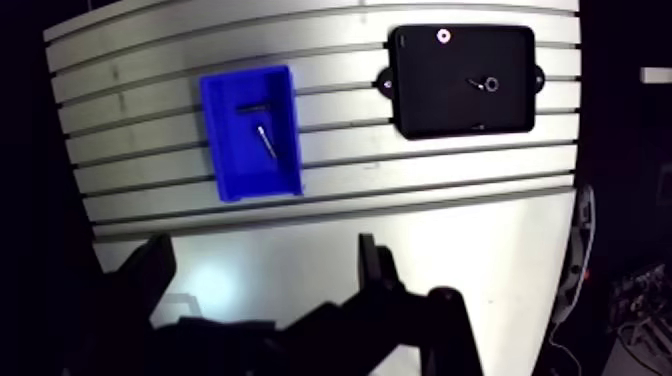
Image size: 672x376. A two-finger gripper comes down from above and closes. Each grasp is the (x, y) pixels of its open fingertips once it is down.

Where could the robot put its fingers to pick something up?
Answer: [[199, 143], [241, 135]]

